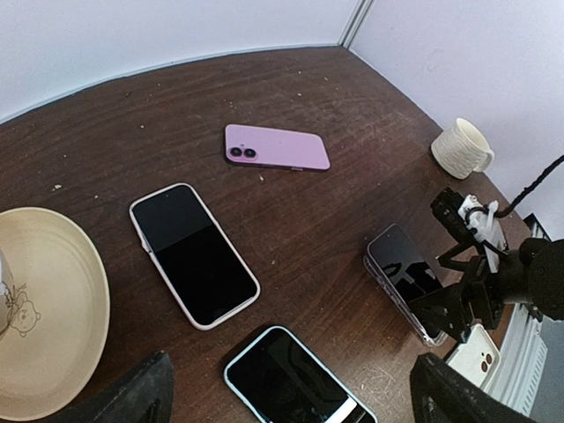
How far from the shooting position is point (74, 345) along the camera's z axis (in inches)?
7.73

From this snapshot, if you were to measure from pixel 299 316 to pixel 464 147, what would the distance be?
1.440 feet

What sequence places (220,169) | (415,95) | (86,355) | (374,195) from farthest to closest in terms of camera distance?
(415,95)
(374,195)
(220,169)
(86,355)

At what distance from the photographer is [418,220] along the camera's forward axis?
1.391ft

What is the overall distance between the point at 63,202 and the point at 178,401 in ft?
0.787

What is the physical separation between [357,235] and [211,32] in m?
0.453

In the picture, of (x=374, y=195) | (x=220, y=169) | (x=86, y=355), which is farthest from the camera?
(x=374, y=195)

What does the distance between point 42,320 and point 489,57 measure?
35.24 inches

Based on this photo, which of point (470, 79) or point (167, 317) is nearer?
point (167, 317)

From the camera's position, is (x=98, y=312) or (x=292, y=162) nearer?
(x=98, y=312)

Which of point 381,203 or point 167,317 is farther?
point 381,203

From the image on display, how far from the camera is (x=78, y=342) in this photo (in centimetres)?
19.9

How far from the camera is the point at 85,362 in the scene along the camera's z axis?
0.606ft

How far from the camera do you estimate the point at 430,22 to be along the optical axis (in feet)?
1.878

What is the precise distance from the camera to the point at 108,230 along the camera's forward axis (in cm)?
26.8

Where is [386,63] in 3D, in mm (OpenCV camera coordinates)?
(269, -437, 721)

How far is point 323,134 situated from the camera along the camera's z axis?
1.500 feet

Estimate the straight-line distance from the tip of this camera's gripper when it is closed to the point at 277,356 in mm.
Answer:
172

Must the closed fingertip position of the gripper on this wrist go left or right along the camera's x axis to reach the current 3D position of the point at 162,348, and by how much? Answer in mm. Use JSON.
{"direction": "left", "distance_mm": 113}

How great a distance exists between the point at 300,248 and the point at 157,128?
246 millimetres

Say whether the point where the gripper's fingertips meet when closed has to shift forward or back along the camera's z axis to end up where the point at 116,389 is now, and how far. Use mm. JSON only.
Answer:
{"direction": "back", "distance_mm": 30}

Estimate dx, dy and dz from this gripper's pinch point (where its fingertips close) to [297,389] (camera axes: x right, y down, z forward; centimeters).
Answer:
(0.6, 9.9, 14.5)

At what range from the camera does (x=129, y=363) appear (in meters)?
0.212

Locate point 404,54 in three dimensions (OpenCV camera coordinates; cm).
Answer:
(30.5, -44.4, 66.8)

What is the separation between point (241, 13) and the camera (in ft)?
1.566

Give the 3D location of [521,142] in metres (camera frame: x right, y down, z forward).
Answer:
(0.554, -0.188, 0.545)

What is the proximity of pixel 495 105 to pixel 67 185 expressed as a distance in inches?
32.84
